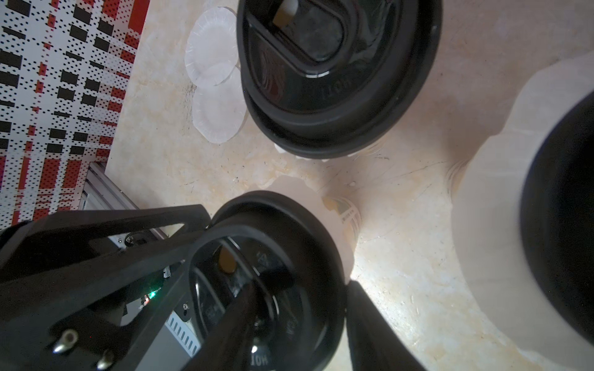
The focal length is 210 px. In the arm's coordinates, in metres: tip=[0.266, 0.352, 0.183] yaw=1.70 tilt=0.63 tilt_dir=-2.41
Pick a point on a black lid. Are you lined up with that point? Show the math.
Black lid: pixel (335, 72)
Going straight down, the gripper lands at: (300, 300)
Offset right in the picture ≈ 0.019 m
Offset up in the picture ≈ 0.089 m
Picture right, in the arm's axes = (cos(yaw), sin(yaw)) = (cos(1.70), sin(1.70)) = (-0.129, 0.992)
Picture up, in the arm's axes = (-sin(yaw), cos(yaw)) = (-0.992, -0.129)
Move = offset right * picture right + offset up * picture up = 0.019 * (-0.129, 0.992) + 0.089 * (-0.992, -0.129) = (-0.091, 0.007) m
Target = tip + move = (0.266, 0.352) + (-0.091, 0.007) = (0.175, 0.359) m
Distance to move = sqrt((-0.091)^2 + 0.007^2) = 0.091 m
Lined up (within 0.02 m)? 0.091 >= 0.02, so no
